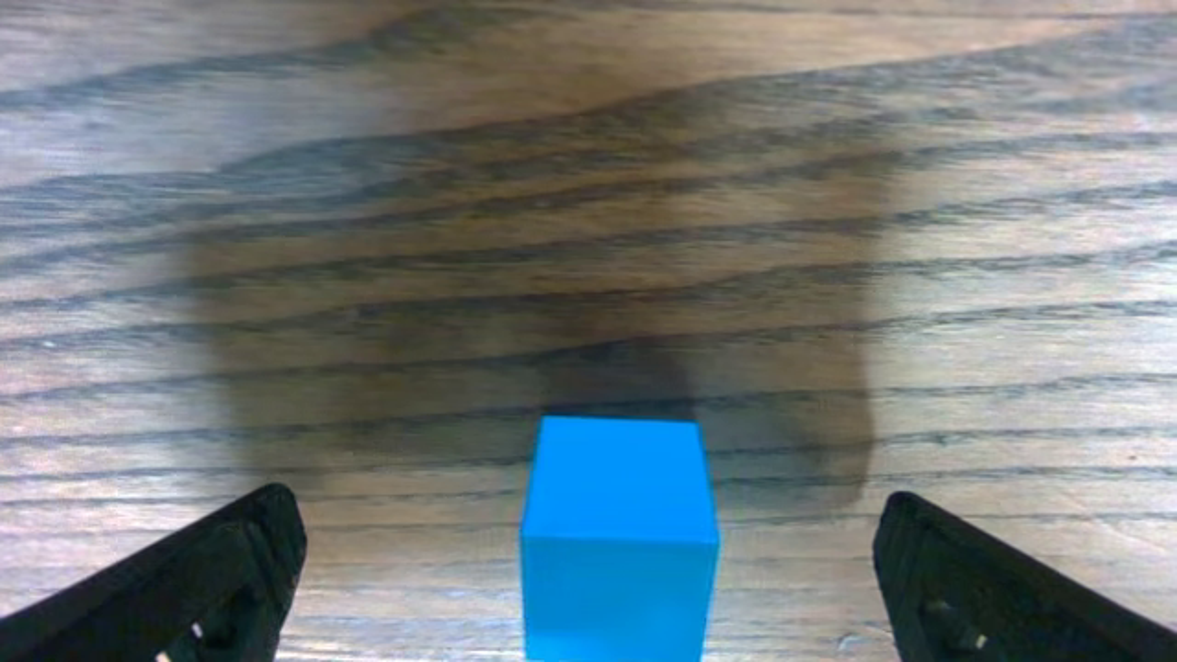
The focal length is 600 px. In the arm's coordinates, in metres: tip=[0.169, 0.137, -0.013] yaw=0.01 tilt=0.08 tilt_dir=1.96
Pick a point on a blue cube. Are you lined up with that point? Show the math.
Blue cube: at (620, 525)
Spot straight below the gripper: (587, 522)
Gap right in the image ≈ 0.005 m
Gap up in the image ≈ 0.015 m
Image right, in the arm's axes = (cos(yaw), sin(yaw)) = (cos(0.01), sin(0.01)) = (1.000, 0.010)
Image up, in the arm's axes = (-sin(yaw), cos(yaw)) = (-0.010, 1.000)
Move = gap right × image right + gap up × image up = 0.005 × (1.000, 0.010) + 0.015 × (-0.010, 1.000) = (0.005, 0.015) m
New position = tip + move = (0.169, 0.137) + (0.005, 0.015) = (0.174, 0.152) m
Distance to move = √(0.005² + 0.015²) = 0.016 m
Lined up (within 0.02 m)? 0.016 < 0.02, so yes
